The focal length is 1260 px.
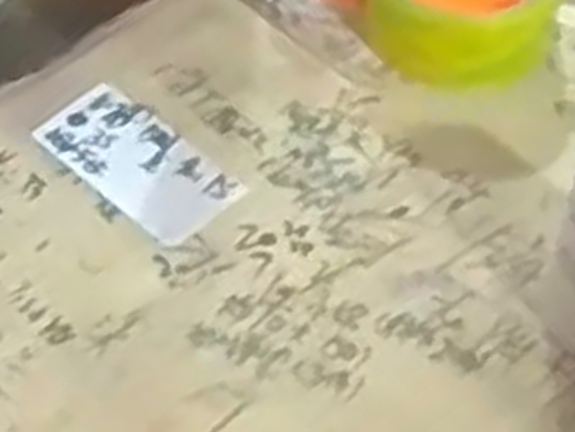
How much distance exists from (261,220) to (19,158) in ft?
0.40

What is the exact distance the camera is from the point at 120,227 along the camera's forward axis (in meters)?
0.58

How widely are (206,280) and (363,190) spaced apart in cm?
8.7

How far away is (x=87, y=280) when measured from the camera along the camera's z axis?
0.56 metres

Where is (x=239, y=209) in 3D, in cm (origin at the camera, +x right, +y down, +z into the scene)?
(-2.2, -0.3, 58.4)

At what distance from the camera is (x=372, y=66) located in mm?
649

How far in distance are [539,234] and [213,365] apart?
6.40 inches

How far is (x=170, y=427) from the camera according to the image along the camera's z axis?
0.51 meters

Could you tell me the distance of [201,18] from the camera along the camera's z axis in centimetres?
66.4

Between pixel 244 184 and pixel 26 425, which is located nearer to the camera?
pixel 26 425

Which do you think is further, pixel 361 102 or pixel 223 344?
pixel 361 102

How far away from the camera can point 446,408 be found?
1.723 ft

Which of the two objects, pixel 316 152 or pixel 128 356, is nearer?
pixel 128 356

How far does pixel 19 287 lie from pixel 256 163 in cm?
12.6

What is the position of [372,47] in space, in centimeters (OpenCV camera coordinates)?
(4.4, -8.6, 64.8)

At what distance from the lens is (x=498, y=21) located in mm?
618

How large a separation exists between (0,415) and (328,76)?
240mm

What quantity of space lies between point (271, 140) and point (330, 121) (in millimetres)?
32

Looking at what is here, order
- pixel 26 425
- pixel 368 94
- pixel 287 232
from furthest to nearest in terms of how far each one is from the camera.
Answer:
pixel 368 94, pixel 287 232, pixel 26 425

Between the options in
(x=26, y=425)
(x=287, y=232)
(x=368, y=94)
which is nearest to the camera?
(x=26, y=425)

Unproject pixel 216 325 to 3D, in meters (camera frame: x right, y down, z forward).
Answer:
(-0.030, 0.047, 0.546)

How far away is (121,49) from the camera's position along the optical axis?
648 millimetres

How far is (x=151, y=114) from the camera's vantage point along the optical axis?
0.62 metres
